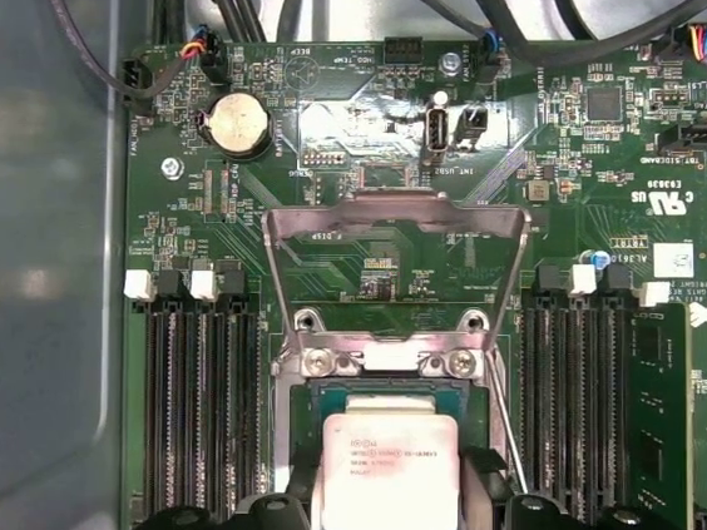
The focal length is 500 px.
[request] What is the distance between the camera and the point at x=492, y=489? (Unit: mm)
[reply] From the viewpoint of this photo, the point at x=492, y=489 is 118 mm away.
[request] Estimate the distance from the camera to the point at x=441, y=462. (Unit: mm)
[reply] The point at x=441, y=462 has a depth from the camera of 152 mm.
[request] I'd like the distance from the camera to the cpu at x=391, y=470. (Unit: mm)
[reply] Along the camera's viewing axis, the cpu at x=391, y=470 is 153 mm out.
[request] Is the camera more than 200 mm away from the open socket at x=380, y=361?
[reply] no
